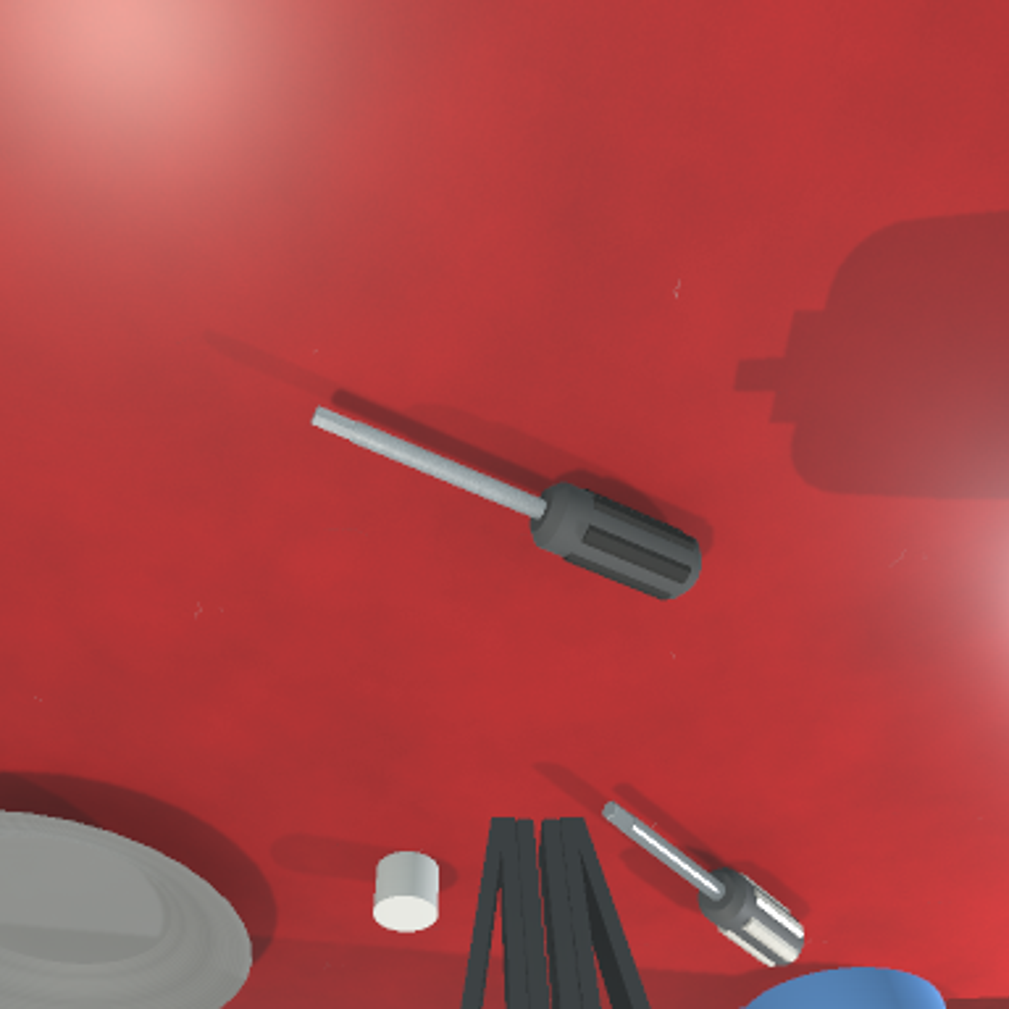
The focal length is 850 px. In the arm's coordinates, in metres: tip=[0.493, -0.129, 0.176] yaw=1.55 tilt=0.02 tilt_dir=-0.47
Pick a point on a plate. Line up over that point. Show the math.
Plate: at (30, 915)
Going straight down, the gripper lands at: (499, 369)
Gap right in the image ≈ -0.177 m
Gap up in the image ≈ -0.235 m
Image right, in the arm's axes = (cos(yaw), sin(yaw)) = (cos(1.55), sin(1.55)) = (0.021, 1.000)
Image up, in the arm's axes = (-sin(yaw), cos(yaw)) = (-1.000, 0.021)
Move = gap right × image right + gap up × image up = -0.177 × (0.021, 1.000) + (-0.235) × (-1.000, 0.021) = (0.231, -0.182) m
New position = tip + move = (0.493, -0.129) + (0.231, -0.182) = (0.724, -0.311) m
Length of the move = √(0.231² + (-0.182)²) = 0.294 m
Lined up before the move (within 0.02 m)? 0.294 ≥ 0.02, so no
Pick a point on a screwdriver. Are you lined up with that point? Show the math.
Screwdriver: at (560, 518)
Going straight down, the gripper lands at: (499, 369)
Gap right in the image ≈ 0.016 m
Gap up in the image ≈ -0.032 m
Image right, in the arm's axes = (cos(yaw), sin(yaw)) = (cos(1.55), sin(1.55)) = (0.021, 1.000)
Image up, in the arm's axes = (-sin(yaw), cos(yaw)) = (-1.000, 0.021)
Move = gap right × image right + gap up × image up = 0.016 × (0.021, 1.000) + (-0.032) × (-1.000, 0.021) = (0.032, 0.015) m
New position = tip + move = (0.493, -0.129) + (0.032, 0.015) = (0.525, -0.114) m
Length of the move = √(0.032² + 0.015²) = 0.035 m
Lined up (within 0.02 m)? 0.035 ≥ 0.02, so no
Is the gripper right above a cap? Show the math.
Cap: at (405, 892)
Going straight down, the gripper lands at: (499, 369)
Gap right in the image ≈ -0.027 m
Gap up in the image ≈ -0.196 m
Image right, in the arm's axes = (cos(yaw), sin(yaw)) = (cos(1.55), sin(1.55)) = (0.021, 1.000)
Image up, in the arm's axes = (-sin(yaw), cos(yaw)) = (-1.000, 0.021)
Move = gap right × image right + gap up × image up = -0.027 × (0.021, 1.000) + (-0.196) × (-1.000, 0.021) = (0.195, -0.031) m
New position = tip + move = (0.493, -0.129) + (0.195, -0.031) = (0.688, -0.160) m
Length of the move = √(0.195² + (-0.031)²) = 0.197 m
Lined up (within 0.02 m)? 0.197 ≥ 0.02, so no
